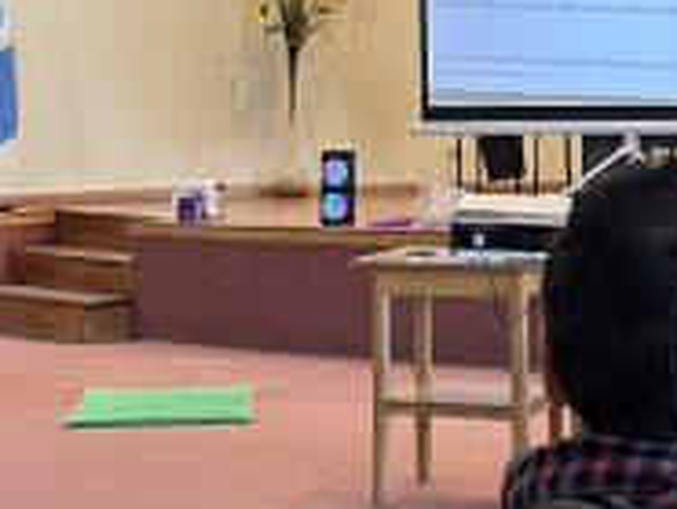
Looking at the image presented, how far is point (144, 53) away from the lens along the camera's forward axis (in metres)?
10.9

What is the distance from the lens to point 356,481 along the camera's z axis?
5.50 m

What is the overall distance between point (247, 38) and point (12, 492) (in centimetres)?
613

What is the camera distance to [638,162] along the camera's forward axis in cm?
133

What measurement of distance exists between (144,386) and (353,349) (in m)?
1.13

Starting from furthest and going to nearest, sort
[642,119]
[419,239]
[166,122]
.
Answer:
[166,122], [419,239], [642,119]

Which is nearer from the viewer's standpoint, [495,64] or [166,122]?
[495,64]

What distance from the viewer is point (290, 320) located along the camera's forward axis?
8368mm

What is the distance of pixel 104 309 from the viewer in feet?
28.8

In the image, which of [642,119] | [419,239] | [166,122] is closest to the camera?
[642,119]

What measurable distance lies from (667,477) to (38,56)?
376 inches

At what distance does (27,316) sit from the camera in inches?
353

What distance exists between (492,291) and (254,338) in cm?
375

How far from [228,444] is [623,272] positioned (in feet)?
16.0

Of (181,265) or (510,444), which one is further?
(181,265)

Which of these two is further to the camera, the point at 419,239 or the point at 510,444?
the point at 419,239

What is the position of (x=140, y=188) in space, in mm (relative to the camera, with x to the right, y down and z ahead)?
(-1108, -370, 10905)

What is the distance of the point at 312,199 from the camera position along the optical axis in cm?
1057

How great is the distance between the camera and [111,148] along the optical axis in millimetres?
10807

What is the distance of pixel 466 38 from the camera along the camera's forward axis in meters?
6.00

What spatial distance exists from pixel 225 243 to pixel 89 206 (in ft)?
5.03

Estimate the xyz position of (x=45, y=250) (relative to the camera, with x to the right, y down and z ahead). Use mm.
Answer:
(-1432, -15, 9529)

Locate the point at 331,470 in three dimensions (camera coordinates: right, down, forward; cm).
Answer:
(-2, 64, 565)
